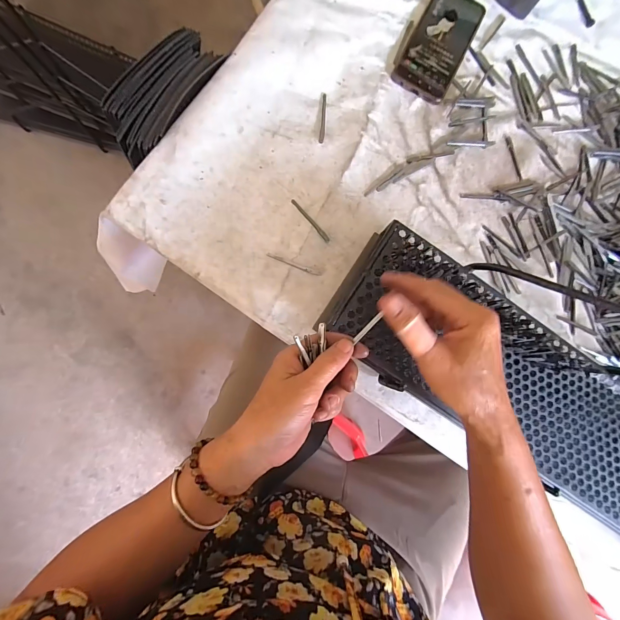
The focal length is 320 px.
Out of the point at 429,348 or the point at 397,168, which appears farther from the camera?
the point at 397,168

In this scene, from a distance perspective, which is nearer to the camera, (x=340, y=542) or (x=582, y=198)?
(x=340, y=542)

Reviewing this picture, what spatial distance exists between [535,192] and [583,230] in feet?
0.282

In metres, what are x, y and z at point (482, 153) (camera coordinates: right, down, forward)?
(0.236, -0.215, 0.436)

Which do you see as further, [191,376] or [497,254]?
[191,376]

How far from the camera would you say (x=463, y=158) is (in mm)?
433

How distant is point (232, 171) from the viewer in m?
0.383

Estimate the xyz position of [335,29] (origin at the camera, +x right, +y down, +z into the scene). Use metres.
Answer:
(0.034, -0.368, 0.418)

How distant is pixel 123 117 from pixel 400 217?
0.350 meters

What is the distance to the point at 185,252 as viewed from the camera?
0.360 meters

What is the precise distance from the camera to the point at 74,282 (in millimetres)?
915

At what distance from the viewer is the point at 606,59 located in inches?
18.98

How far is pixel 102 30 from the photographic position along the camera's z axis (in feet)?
3.207

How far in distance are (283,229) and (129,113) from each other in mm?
220

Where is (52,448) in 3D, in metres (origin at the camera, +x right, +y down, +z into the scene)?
(-0.692, 0.372, 0.856)

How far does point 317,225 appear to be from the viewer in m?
0.384

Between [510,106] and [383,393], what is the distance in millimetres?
439

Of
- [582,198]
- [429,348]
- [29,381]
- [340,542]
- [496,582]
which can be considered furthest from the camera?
[29,381]

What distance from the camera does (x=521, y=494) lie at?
0.784 feet

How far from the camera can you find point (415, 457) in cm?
47.6

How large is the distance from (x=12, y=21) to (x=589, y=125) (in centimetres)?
98.7

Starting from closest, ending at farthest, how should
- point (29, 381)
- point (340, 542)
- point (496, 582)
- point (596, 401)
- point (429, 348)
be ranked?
point (429, 348), point (496, 582), point (340, 542), point (596, 401), point (29, 381)

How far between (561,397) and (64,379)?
43.08 inches
